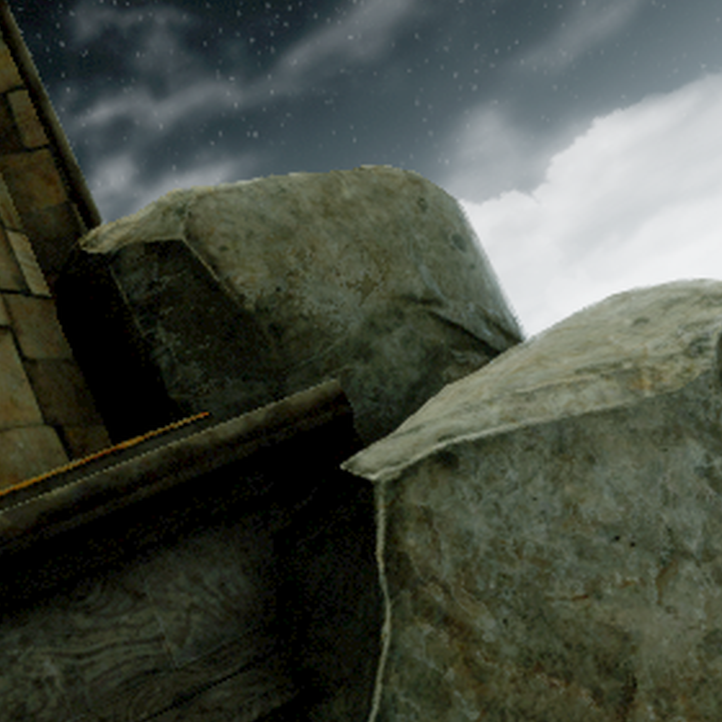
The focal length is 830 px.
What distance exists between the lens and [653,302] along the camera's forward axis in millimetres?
3631

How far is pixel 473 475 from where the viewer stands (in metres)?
2.64

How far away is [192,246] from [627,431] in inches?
83.7

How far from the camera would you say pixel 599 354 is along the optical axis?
3.20m

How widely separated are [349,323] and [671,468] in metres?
1.85

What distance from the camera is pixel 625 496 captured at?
2666 mm

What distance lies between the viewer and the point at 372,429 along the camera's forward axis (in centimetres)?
404

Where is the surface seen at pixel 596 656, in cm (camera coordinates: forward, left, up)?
(252, -69, -87)

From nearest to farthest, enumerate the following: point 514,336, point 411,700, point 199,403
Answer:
point 411,700 → point 199,403 → point 514,336

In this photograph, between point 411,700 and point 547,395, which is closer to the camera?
point 411,700

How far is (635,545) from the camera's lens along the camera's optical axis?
8.61 feet

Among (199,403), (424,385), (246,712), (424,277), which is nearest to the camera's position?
(246,712)

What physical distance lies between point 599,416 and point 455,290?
2127 mm

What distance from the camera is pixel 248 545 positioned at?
3041 millimetres

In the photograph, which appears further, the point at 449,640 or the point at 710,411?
the point at 710,411

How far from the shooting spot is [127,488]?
2.82 meters

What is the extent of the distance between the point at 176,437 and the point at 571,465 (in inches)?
61.5

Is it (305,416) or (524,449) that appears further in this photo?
(305,416)

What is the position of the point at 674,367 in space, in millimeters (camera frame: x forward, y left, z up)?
(2892, -1058, -19)

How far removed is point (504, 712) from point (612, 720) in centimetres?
31

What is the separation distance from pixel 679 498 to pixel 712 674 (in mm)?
513

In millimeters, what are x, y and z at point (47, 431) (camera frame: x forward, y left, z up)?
(3947, 1537, -345)

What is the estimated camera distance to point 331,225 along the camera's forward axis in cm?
433
